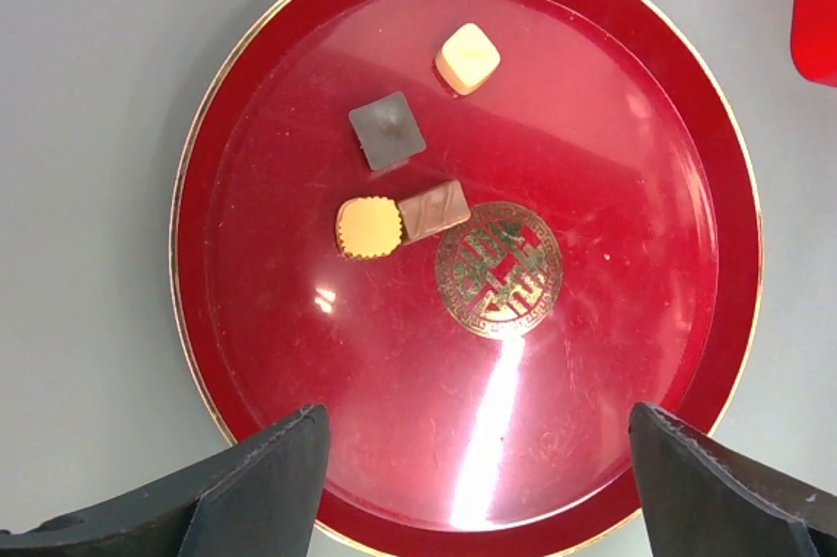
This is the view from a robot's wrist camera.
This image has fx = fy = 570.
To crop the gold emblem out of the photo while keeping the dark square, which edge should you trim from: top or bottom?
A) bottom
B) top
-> A
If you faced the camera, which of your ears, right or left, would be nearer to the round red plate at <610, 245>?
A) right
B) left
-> B
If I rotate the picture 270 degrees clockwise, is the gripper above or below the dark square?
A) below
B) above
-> B
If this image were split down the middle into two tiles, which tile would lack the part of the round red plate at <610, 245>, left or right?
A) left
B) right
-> A
